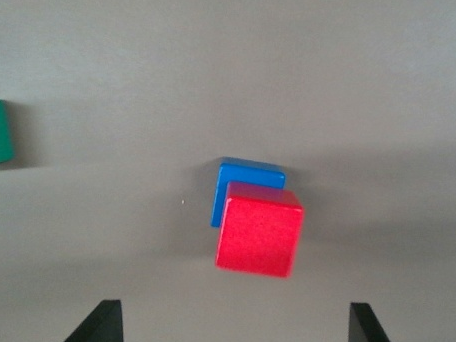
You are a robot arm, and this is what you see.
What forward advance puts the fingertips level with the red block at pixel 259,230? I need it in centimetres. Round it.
Still 7 centimetres.
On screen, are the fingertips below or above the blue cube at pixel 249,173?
The fingertips appear below the blue cube at pixel 249,173 in the 2D image.
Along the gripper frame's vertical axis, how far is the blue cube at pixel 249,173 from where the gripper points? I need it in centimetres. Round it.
It's 4 centimetres up.
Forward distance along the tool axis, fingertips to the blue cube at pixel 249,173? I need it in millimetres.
Looks like 131 millimetres.
